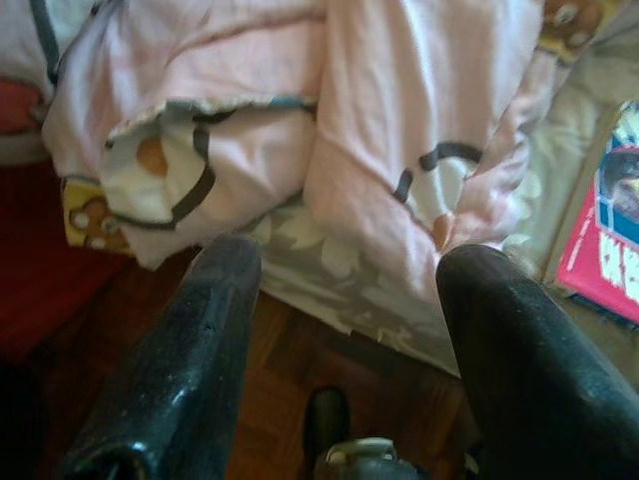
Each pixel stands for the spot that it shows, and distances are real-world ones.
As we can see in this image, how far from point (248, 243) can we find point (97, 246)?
0.889 feet

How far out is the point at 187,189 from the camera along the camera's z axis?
0.270 meters

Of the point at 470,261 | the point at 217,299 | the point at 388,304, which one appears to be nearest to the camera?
the point at 217,299

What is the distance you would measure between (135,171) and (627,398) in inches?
11.00

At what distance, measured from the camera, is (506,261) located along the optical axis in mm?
86

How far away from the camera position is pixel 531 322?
0.211ft

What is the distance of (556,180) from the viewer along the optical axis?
29.3cm

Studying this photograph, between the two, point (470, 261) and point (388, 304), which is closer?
point (470, 261)

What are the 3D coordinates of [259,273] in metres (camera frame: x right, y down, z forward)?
(-0.015, 0.008, 0.098)

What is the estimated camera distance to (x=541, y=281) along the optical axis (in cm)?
28.3

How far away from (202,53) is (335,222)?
0.136 meters

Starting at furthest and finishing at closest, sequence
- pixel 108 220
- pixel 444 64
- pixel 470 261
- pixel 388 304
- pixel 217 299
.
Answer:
pixel 388 304
pixel 108 220
pixel 444 64
pixel 470 261
pixel 217 299

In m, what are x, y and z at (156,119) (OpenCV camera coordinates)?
(-0.105, -0.077, 0.255)

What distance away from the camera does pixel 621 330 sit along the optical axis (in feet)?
0.910

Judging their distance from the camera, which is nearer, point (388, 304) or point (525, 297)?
point (525, 297)

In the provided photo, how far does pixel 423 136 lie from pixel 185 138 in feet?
0.492

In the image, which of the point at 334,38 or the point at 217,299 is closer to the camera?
the point at 217,299

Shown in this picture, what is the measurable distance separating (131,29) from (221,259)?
269 mm

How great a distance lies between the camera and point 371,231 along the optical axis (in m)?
0.261

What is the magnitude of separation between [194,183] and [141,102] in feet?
0.207

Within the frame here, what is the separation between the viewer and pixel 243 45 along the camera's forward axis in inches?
9.71

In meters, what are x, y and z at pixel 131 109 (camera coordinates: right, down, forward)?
(-0.128, -0.088, 0.269)

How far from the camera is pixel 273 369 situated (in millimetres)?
666
